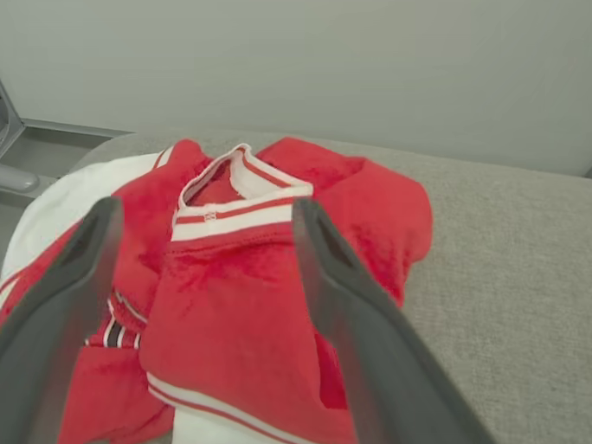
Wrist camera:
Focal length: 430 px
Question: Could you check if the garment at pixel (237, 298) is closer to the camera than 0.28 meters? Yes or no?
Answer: Yes

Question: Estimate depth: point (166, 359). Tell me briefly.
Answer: I'd say 0.180 meters.

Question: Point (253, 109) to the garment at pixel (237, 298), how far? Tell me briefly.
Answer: Straight line: 0.484 meters.

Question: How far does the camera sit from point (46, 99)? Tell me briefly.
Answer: It's about 0.630 meters away.

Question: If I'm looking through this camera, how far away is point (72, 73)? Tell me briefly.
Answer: That's 0.589 meters.

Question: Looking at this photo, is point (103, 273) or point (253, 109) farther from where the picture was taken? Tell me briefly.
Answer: Point (253, 109), I'd say.

